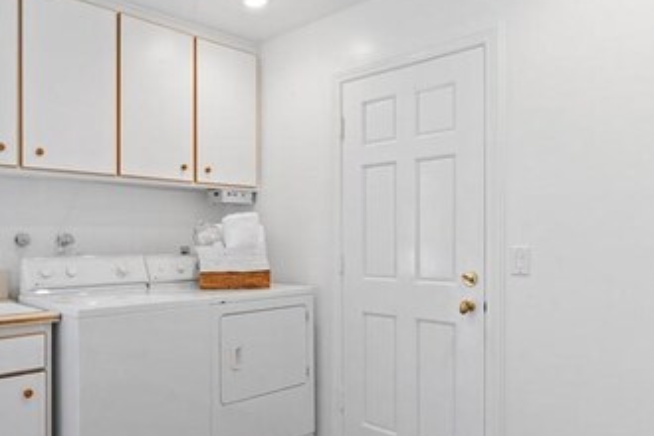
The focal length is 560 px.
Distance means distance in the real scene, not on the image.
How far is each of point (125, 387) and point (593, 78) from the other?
2181 mm

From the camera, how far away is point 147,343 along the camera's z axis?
7.45 feet

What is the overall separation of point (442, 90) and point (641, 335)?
1.27 metres

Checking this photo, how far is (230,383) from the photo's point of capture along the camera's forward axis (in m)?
2.62

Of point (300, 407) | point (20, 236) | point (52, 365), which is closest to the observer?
point (52, 365)

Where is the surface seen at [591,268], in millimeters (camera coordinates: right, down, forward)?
(957, 195, 2257)

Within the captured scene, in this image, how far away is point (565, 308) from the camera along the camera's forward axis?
2.31 m

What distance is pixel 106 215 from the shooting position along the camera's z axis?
2.89 metres

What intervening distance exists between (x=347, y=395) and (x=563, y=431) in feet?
3.49

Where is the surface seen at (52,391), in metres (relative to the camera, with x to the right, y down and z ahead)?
(-1.14, 0.72, 2.13)

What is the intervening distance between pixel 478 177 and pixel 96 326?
1.74 metres

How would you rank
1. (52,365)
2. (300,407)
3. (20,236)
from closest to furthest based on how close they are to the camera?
(52,365) → (20,236) → (300,407)

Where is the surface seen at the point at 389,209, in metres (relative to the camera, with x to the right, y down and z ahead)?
(0.29, -0.04, 2.86)

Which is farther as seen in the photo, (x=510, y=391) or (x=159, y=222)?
(x=159, y=222)

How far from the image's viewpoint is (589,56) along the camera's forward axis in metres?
2.30

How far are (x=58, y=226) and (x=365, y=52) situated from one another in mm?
1821

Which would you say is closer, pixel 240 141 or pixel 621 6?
pixel 621 6

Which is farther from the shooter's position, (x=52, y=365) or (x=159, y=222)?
(x=159, y=222)

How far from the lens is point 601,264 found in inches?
88.1

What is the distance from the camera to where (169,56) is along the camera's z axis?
2.90 m

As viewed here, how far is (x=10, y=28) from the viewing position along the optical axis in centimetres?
224

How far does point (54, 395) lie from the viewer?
214cm

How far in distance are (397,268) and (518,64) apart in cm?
104
